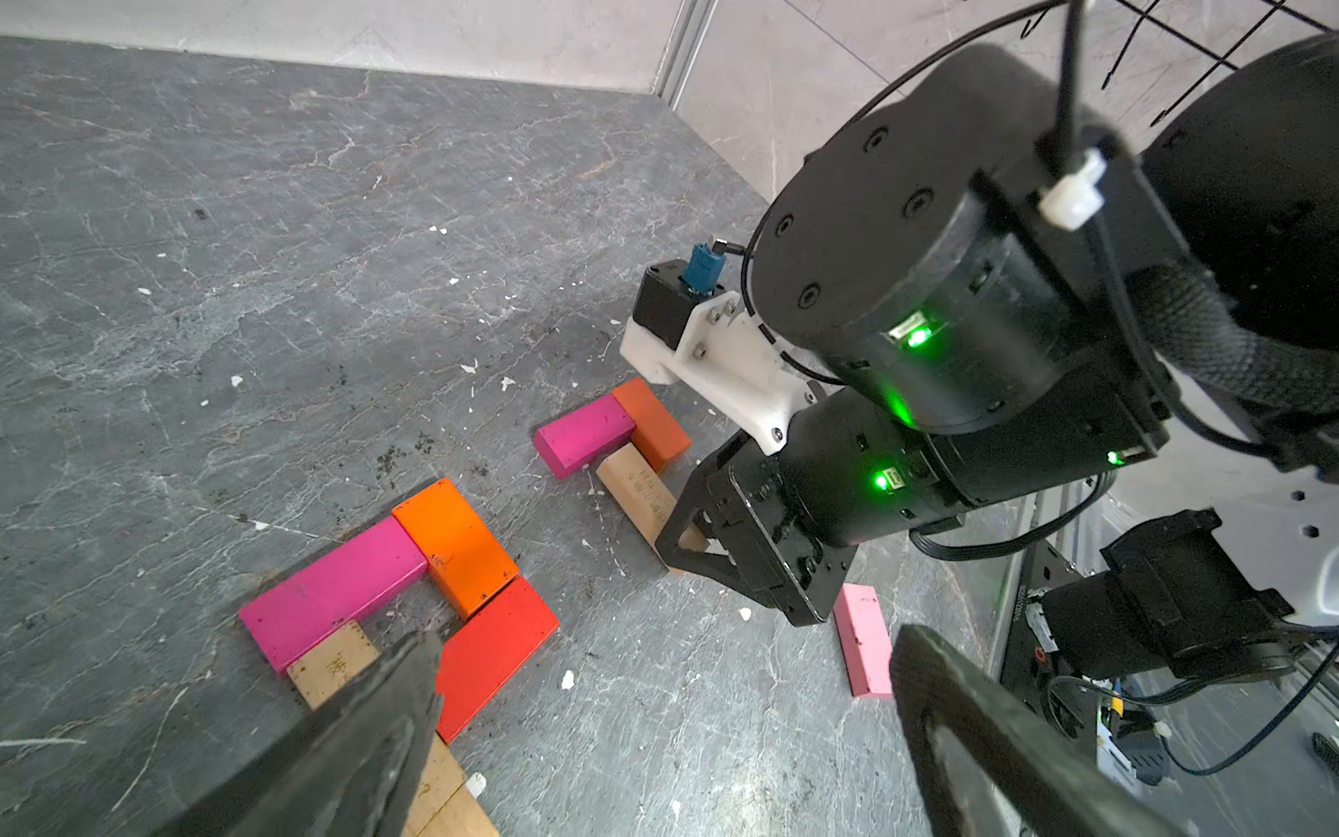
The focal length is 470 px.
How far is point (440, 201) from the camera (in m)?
0.372
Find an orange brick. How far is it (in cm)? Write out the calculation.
Location: (457, 547)
Edge pixels: (415, 496), (492, 596)
Span in pixels = √((492 - 415)² + (596 - 496)²) = 126 px
Physical span ≈ 5.8 cm
Distance = focal length · physical span / span in pixels = 470 · 5.8 / 126 = 21.6 cm
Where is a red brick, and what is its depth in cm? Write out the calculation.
Location: (493, 655)
Edge pixels: (456, 633), (507, 681)
Span in pixels = √((507 - 456)² + (681 - 633)²) = 70 px
Physical span ≈ 2.9 cm
Distance = focal length · physical span / span in pixels = 470 · 2.9 / 70 = 19.5 cm
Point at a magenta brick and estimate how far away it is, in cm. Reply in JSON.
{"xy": [333, 590], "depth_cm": 18.9}
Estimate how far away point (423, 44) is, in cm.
48.5
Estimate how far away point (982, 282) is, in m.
0.092
